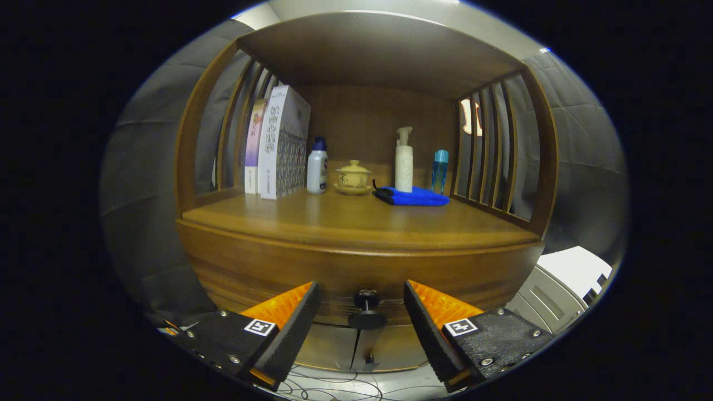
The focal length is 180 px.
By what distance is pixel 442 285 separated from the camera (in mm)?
172

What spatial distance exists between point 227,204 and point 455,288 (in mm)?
358

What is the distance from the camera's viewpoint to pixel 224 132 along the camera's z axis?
0.743 feet

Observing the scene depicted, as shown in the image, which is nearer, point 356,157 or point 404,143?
point 404,143

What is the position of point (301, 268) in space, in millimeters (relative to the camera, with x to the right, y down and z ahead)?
(-59, 68, 164)

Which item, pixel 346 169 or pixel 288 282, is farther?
pixel 346 169

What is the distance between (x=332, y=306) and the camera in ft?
0.566

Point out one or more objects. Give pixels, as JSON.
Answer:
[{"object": "drawer knob", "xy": [367, 312]}]

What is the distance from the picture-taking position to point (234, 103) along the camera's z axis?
219 mm

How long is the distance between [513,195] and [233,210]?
1.575ft

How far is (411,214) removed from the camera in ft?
0.929

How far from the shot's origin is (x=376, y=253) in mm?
163

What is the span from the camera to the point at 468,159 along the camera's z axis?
0.430 metres

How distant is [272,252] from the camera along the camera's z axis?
161 mm

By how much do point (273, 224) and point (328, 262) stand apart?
0.271 ft

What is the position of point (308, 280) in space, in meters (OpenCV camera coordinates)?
(-0.054, 0.084, 0.166)

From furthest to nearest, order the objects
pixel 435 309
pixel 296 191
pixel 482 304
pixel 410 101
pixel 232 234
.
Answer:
pixel 410 101 > pixel 296 191 > pixel 482 304 > pixel 232 234 > pixel 435 309

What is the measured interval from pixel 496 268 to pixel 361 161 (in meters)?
0.425
